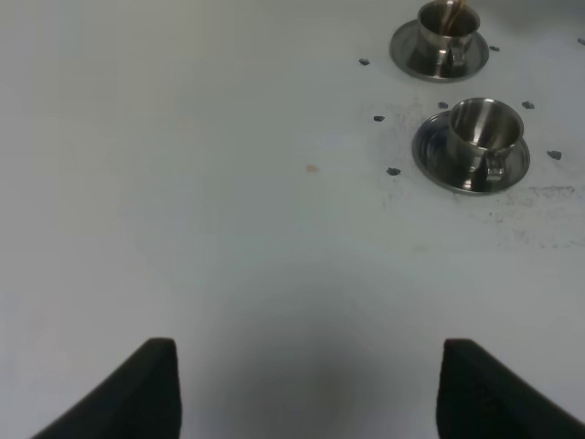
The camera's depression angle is 55°.
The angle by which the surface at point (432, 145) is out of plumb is 64°.
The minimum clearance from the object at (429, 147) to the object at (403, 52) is 4.9 centimeters.
